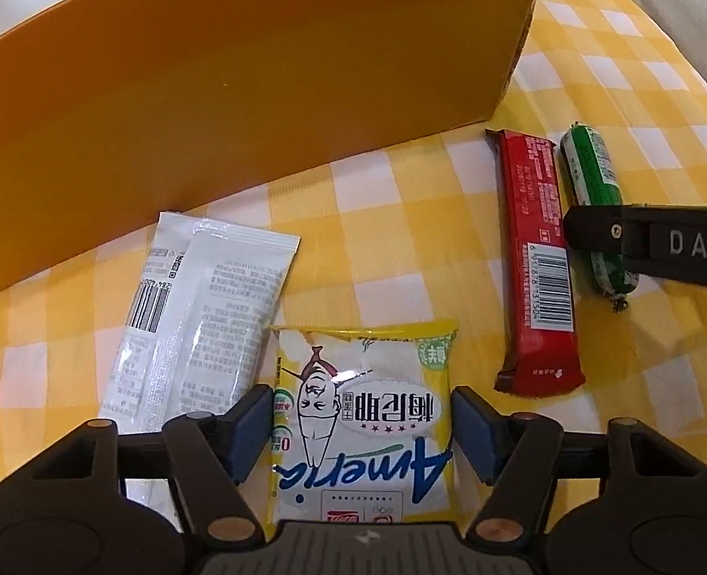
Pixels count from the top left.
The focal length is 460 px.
Point to the orange cardboard box, then give the depth in inches.
=> (x=218, y=82), 5.5 inches
Judge whether the white sachet lies more than 10 inches away from the camera.
=> No
Where in the image can you see a yellow-and-white snack pouch?
=> (x=365, y=431)
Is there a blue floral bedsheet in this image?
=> No
